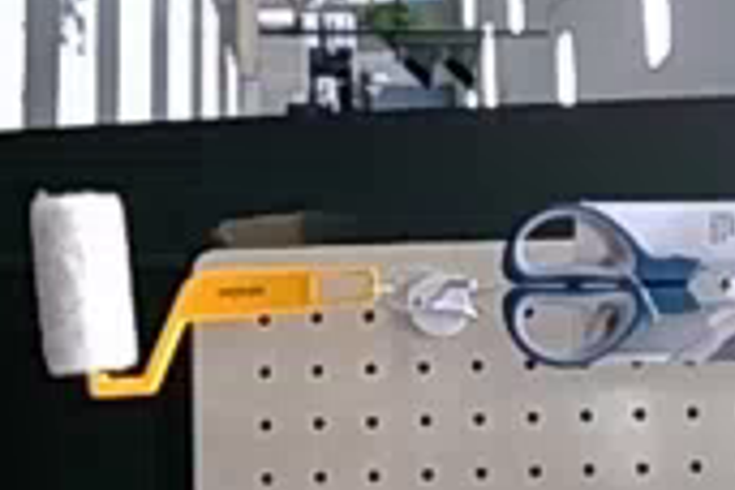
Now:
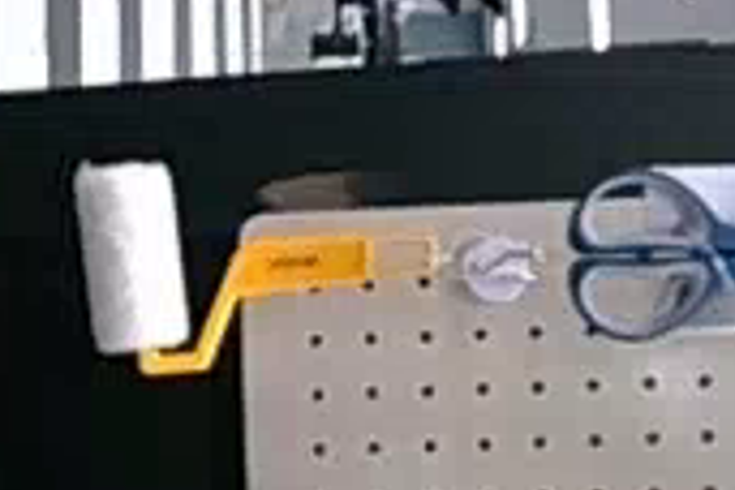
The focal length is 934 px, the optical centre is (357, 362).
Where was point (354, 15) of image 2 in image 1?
[329, 85]
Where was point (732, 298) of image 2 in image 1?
[659, 328]
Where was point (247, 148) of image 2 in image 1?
[203, 185]
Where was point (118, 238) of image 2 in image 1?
[70, 262]
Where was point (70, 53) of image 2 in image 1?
[47, 113]
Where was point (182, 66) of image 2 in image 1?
[157, 128]
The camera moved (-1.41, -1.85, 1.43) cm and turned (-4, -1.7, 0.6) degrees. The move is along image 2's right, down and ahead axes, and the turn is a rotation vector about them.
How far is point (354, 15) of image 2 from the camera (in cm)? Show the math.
In image 1: (329, 85)
Lens distortion: small
Without the rotation = (329, 85) rotated by (4, 1.7, -0.6) degrees = (353, 13)
Parallax in y = 13 - 15 = -2 px, too small to triangulate
Estimated depth ≈ 379.4 cm
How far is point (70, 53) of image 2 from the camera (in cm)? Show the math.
In image 1: (47, 113)
Lens distortion: small
Without the rotation = (47, 113) rotated by (4, 1.7, -0.6) degrees = (68, 48)
Parallax in y = 48 - 53 = -5 px, too small to triangulate
Estimated depth ≈ 217.2 cm
